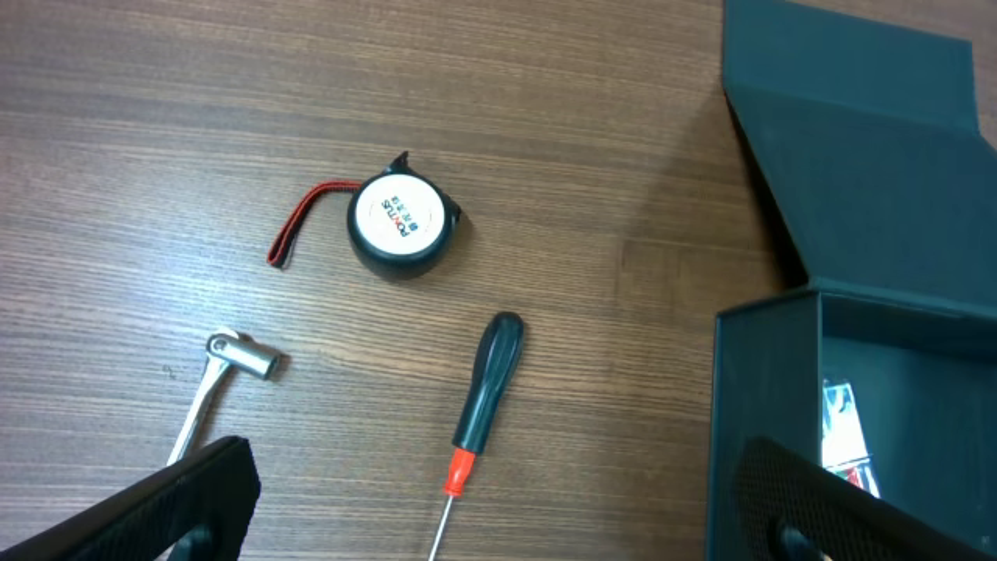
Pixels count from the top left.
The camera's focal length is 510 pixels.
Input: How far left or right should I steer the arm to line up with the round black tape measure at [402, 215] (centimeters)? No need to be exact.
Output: left: 5 cm
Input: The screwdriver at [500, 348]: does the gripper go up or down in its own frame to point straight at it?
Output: down
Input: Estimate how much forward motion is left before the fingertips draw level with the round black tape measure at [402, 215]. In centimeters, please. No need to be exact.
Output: 17 cm
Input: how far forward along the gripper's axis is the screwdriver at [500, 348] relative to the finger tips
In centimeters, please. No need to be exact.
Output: 15 cm
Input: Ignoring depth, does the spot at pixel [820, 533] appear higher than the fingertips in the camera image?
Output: no
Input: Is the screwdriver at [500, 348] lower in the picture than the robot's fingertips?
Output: no
